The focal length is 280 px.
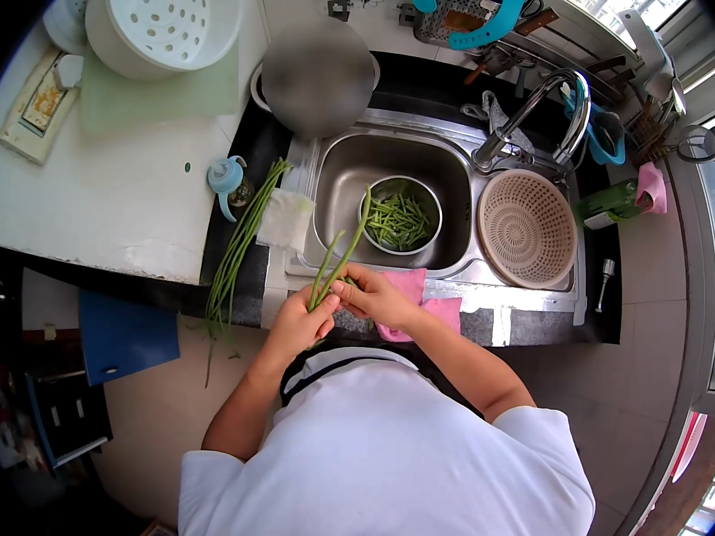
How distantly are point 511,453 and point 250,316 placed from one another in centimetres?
49.5

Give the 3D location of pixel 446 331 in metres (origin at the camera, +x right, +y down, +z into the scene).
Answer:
(0.119, 0.085, 0.349)

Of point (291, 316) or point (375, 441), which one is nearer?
point (375, 441)

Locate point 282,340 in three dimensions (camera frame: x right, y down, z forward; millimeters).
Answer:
(-91, 87, 317)

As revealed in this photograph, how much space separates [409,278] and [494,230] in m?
0.316

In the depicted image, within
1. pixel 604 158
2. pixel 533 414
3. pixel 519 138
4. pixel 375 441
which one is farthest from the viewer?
pixel 519 138

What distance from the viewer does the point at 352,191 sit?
29.56 inches

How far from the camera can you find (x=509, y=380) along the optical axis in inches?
12.28

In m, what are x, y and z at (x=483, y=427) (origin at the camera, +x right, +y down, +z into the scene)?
(0.120, 0.155, 0.213)

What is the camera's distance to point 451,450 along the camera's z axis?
18.8 centimetres

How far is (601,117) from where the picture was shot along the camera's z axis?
1.173 ft

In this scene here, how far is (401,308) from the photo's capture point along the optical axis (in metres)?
0.348

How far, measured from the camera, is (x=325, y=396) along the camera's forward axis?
28.7 cm

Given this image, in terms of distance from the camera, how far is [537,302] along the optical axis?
0.543 metres

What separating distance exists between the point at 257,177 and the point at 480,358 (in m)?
0.553

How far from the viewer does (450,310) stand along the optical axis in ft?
1.733

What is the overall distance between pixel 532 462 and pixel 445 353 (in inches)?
7.80

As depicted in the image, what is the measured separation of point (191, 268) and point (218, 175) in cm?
17.1

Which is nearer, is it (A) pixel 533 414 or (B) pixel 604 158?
(A) pixel 533 414

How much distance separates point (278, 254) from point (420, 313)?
30.8 cm

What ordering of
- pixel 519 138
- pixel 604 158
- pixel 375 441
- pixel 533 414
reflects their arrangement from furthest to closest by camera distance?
pixel 519 138 → pixel 604 158 → pixel 533 414 → pixel 375 441

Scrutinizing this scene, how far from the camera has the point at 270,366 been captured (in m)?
0.312
